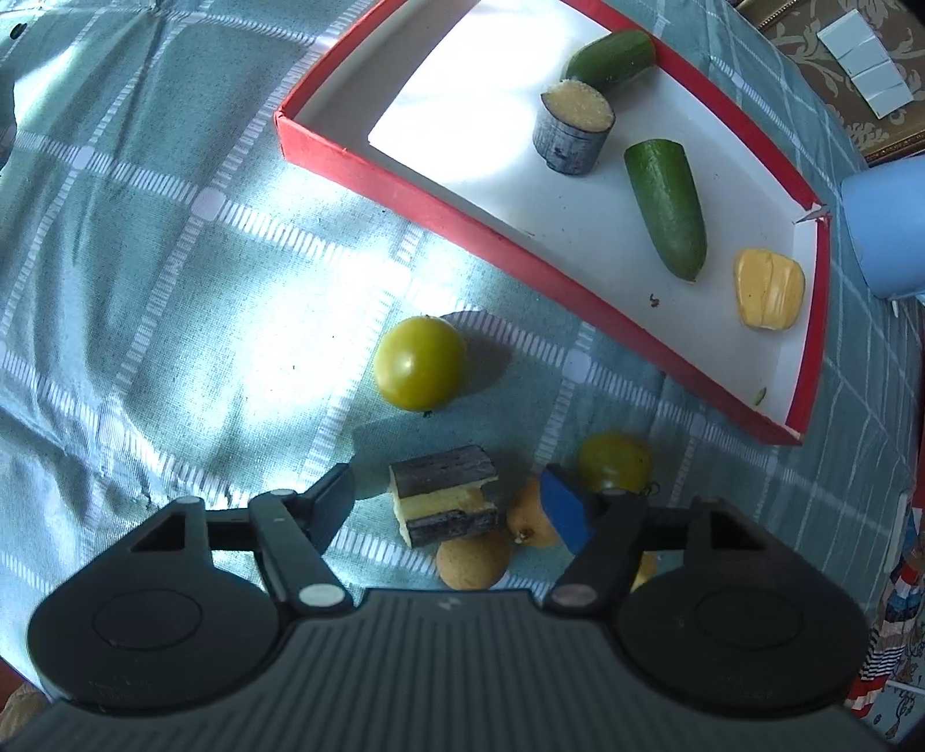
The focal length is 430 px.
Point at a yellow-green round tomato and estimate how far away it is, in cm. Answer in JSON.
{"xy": [419, 364], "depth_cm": 14.5}
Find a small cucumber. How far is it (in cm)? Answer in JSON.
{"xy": [657, 165], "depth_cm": 17.5}
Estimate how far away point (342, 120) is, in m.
0.167
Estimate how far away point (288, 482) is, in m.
0.157
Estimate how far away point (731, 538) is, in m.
0.072
